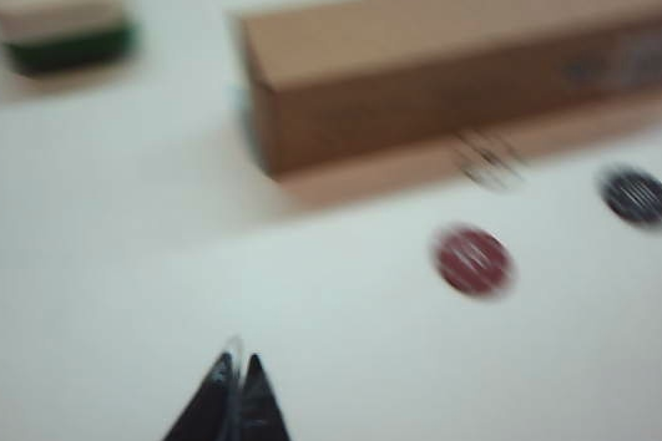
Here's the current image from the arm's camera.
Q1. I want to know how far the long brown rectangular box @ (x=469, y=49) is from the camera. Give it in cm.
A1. 29.9 centimeters.

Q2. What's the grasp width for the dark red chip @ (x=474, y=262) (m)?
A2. 0.040 meters.

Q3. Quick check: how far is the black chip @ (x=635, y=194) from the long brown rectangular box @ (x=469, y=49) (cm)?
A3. 12.9 centimeters.

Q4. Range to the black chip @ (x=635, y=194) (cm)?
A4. 32.1 centimeters.

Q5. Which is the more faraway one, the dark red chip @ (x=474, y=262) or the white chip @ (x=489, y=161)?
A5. The white chip.

